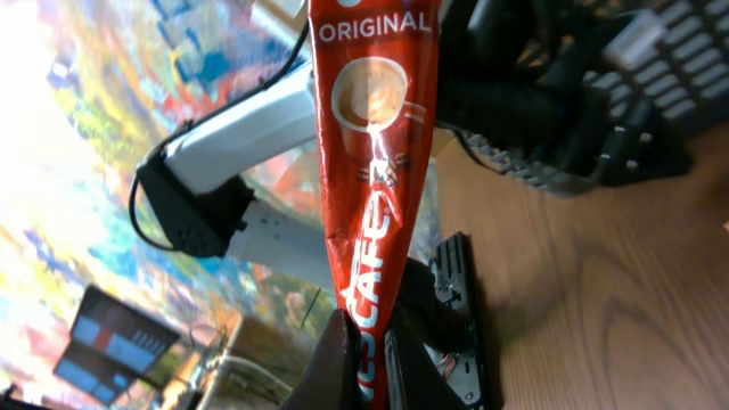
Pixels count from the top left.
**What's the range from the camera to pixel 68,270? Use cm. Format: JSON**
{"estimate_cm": 159.0}

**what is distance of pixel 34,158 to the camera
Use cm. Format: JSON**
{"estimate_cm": 119.6}

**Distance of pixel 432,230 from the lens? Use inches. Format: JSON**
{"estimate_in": 45.4}

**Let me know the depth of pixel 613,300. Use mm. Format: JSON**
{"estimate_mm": 400}

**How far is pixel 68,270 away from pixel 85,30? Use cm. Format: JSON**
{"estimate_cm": 115.9}

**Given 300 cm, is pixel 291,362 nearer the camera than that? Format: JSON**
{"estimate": true}

